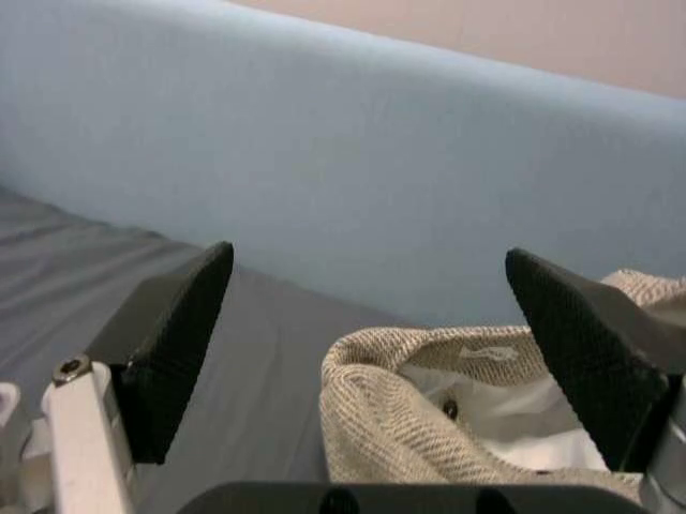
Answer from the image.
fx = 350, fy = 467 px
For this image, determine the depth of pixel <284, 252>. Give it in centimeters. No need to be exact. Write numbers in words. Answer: seventy-three centimetres
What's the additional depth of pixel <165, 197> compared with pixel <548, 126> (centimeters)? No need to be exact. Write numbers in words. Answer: seventeen centimetres
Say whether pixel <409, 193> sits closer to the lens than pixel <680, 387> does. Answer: no
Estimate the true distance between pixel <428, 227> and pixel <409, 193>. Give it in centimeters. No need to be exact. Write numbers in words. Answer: six centimetres
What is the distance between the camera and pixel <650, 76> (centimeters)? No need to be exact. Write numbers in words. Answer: sixty-four centimetres
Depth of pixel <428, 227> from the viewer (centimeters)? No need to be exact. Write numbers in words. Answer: sixty-six centimetres
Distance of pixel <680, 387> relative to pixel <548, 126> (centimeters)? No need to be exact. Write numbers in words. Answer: sixty-one centimetres
